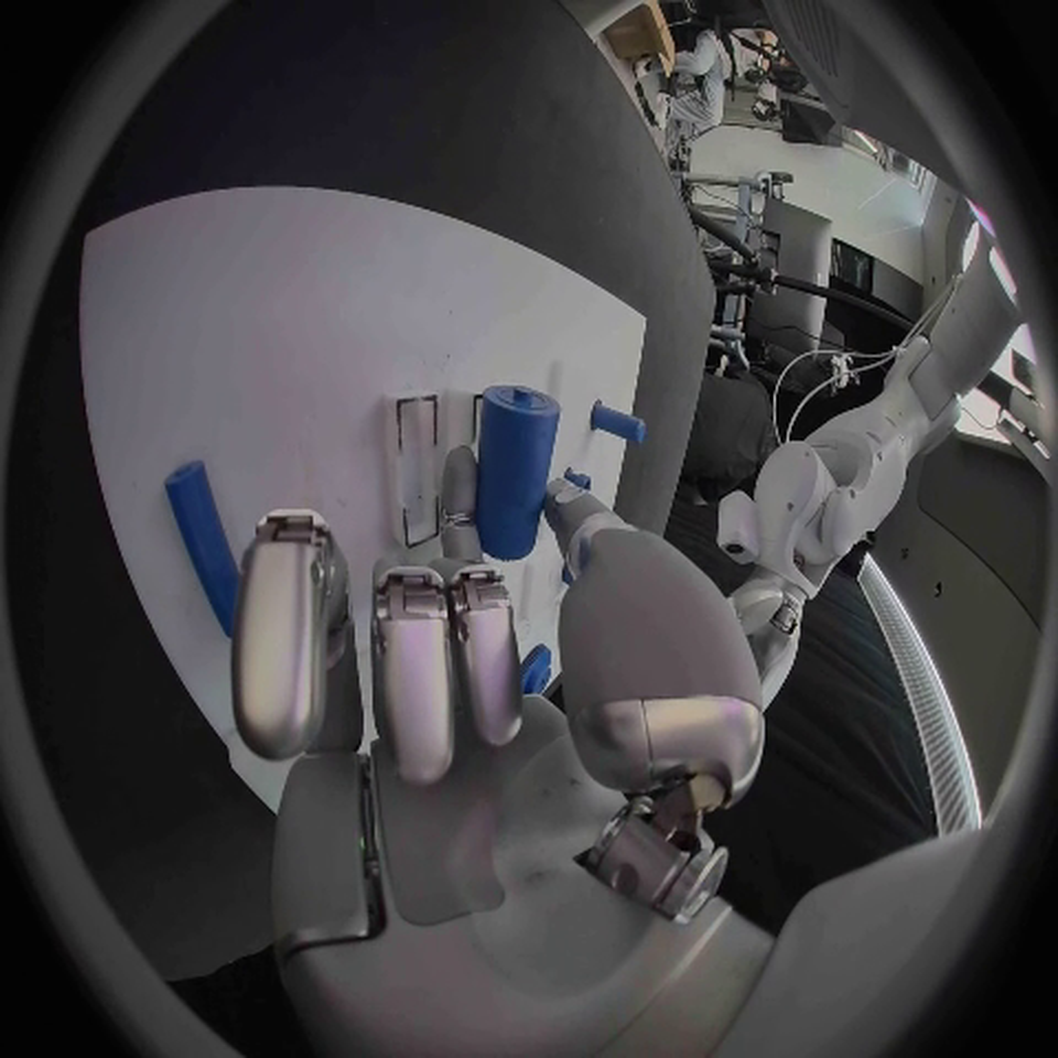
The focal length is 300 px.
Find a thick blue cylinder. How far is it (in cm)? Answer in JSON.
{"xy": [519, 424], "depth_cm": 10.6}
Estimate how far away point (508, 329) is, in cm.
14.7
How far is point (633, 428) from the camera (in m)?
0.205
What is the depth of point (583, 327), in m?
0.194
